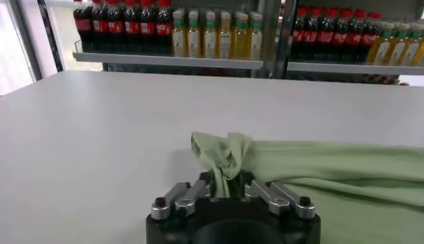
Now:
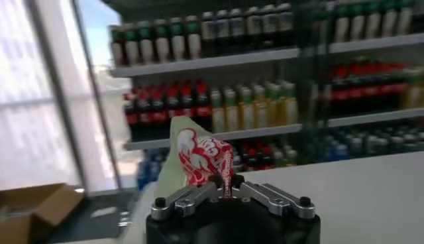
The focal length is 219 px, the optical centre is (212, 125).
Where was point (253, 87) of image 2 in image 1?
[219, 11]
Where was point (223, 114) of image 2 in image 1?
[183, 36]
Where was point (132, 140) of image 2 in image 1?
[82, 51]
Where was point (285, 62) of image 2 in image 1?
out of view
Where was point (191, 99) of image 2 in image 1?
[150, 12]
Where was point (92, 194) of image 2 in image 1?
hidden
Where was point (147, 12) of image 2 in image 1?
out of view
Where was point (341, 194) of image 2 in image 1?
[245, 97]
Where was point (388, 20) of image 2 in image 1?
out of view
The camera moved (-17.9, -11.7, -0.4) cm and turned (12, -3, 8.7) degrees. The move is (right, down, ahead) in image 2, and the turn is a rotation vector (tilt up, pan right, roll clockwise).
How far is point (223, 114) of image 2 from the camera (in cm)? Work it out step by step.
Match in image 1: (183, 36)
Lens distortion: small
With the camera's turn undone = (183, 36) rotated by (-12, 3, -8.7) degrees = (187, 90)
Parallax in x = 187 - 223 = -36 px
Pixels from centre = 187 - 212 = -25 px
Depth = (focal length * move right - pixels from centre * move ahead) / parallax = (219 * (-17.9) - (-25) * (-0.4)) / (-36) = (-3920.1 - 10) / (-36) = -3930.1 / (-36) = 109.2 cm
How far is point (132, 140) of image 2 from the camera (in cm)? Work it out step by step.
Match in image 1: (82, 51)
Lens distortion: small
With the camera's turn undone = (82, 51) rotated by (-12, 3, -8.7) degrees = (96, 119)
Parallax in x = 96 - 132 = -36 px
Pixels from centre = 96 - 212 = -116 px
Depth = (focal length * move right - pixels from centre * move ahead) / parallax = (219 * (-17.9) - (-116) * (-0.4)) / (-36) = (-3920.1 - 46.4) / (-36) = -3966.5 / (-36) = 110.2 cm
